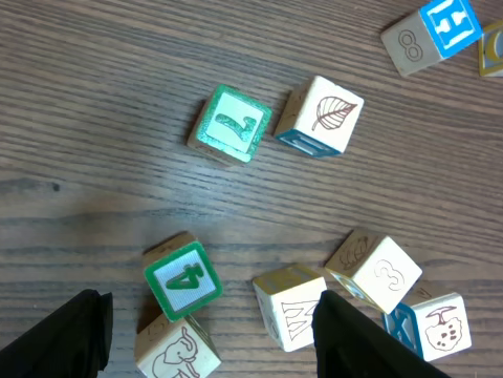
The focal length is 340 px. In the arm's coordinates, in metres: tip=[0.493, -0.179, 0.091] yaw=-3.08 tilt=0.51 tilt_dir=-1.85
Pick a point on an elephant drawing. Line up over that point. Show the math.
Elephant drawing: pixel (173, 362)
Spot straight below the gripper: (173, 265)
Offset right in the image ≈ 0.000 m
Offset up in the image ≈ -0.046 m
Image right, in the arm's axes = (cos(yaw), sin(yaw)) = (cos(-3.08), sin(-3.08)) = (-0.998, -0.062)
Image up, in the arm's axes = (-sin(yaw), cos(yaw)) = (0.062, -0.998)
Move = offset right · image right + offset up · image up = 0.000 · (-0.998, -0.062) + (-0.046) · (0.062, -0.998) = (-0.003, 0.046) m
New position = tip + move = (0.493, -0.179) + (-0.003, 0.046) = (0.490, -0.133) m
Distance to move = √((-0.003)² + 0.046²) = 0.046 m
Already lined up (within 0.02 m)? 0.046 ≥ 0.02, so no
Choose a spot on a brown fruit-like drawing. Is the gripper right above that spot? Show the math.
Brown fruit-like drawing: pixel (443, 334)
Spot straight below the gripper: (173, 265)
Offset right in the image ≈ 0.148 m
Offset up in the image ≈ -0.042 m
Image right, in the arm's axes = (cos(yaw), sin(yaw)) = (cos(-3.08), sin(-3.08)) = (-0.998, -0.062)
Image up, in the arm's axes = (-sin(yaw), cos(yaw)) = (0.062, -0.998)
Move = offset right · image right + offset up · image up = 0.148 · (-0.998, -0.062) + (-0.042) · (0.062, -0.998) = (-0.150, 0.033) m
New position = tip + move = (0.493, -0.179) + (-0.150, 0.033) = (0.343, -0.146) m
Distance to move = √((-0.150)² + 0.033²) = 0.154 m
Lined up (within 0.02 m)? 0.154 ≥ 0.02, so no
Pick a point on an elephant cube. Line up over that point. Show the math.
Elephant cube: pixel (427, 321)
Spot straight below the gripper: (173, 265)
Offset right in the image ≈ 0.136 m
Offset up in the image ≈ -0.034 m
Image right, in the arm's axes = (cos(yaw), sin(yaw)) = (cos(-3.08), sin(-3.08)) = (-0.998, -0.062)
Image up, in the arm's axes = (-sin(yaw), cos(yaw)) = (0.062, -0.998)
Move = offset right · image right + offset up · image up = 0.136 · (-0.998, -0.062) + (-0.034) · (0.062, -0.998) = (-0.138, 0.026) m
New position = tip + move = (0.493, -0.179) + (-0.138, 0.026) = (0.355, -0.153) m
Distance to move = √((-0.138)² + 0.026²) = 0.140 m
Already lined up (within 0.02 m)? 0.140 ≥ 0.02, so no
